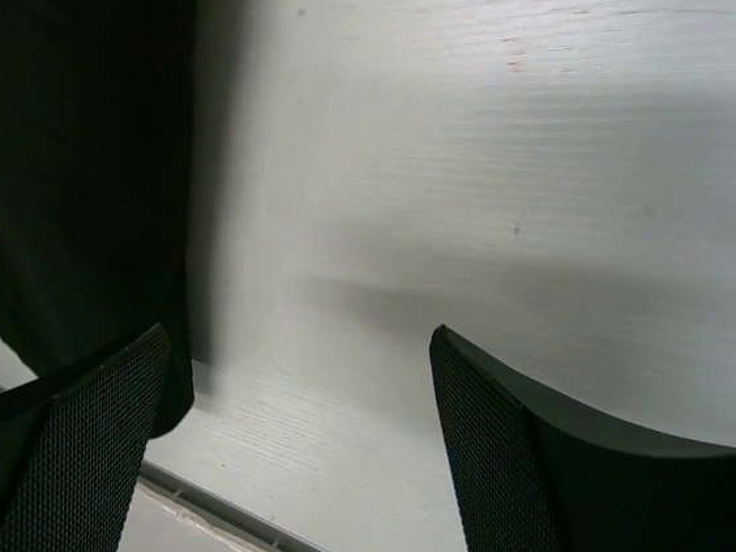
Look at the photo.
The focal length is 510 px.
Is the arm lined up on the black cloth at pixel (45,154), give or take 4.9 cm? Return a boolean. false
Teleop check — nudging the hand 6.2 cm forward, would it still be short of the black cloth at pixel (45,154)? Return a boolean. true
